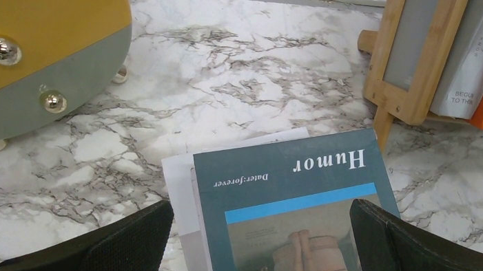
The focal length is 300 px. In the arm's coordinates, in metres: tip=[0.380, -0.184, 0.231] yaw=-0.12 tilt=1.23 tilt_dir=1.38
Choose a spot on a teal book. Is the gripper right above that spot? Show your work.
Teal book: at (280, 188)
Spot straight below the gripper: (242, 233)
Gap right in the picture ≈ 0.032 m
Gap up in the picture ≈ 0.039 m
Picture right, in the arm's axes = (cos(yaw), sin(yaw)) = (cos(-0.12), sin(-0.12)) = (0.993, -0.120)
Picture up, in the arm's axes = (-sin(yaw), cos(yaw)) = (0.120, 0.993)
Move = gap right · picture right + gap up · picture up = 0.032 · (0.993, -0.120) + 0.039 · (0.120, 0.993) = (0.036, 0.035) m
Target = tip + move = (0.380, -0.184) + (0.036, 0.035) = (0.416, -0.149) m
Distance to move = √(0.036² + 0.035²) = 0.050 m
Lined up (within 0.02 m)? 0.050 ≥ 0.02, so no
